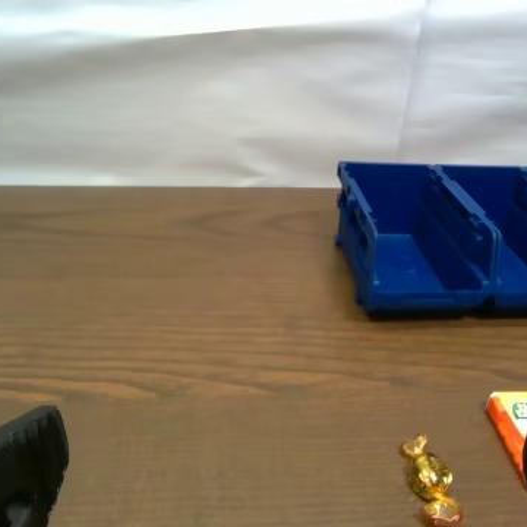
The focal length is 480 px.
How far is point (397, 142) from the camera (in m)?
0.623
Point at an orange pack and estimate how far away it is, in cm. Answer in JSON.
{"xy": [516, 407], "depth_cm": 30.6}
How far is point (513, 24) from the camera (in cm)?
56.7
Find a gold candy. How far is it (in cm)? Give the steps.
Location: (428, 470)
Opposite edges: (415, 491), (452, 473)
Apparent size = √((452 − 415)² + (491 − 473)²) = 41 px
True size ≈ 2.4 cm
Distance from the camera = focal length × true size ÷ apparent size = 480 × 2.4 ÷ 41 = 28.1 cm
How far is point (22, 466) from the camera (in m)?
0.086
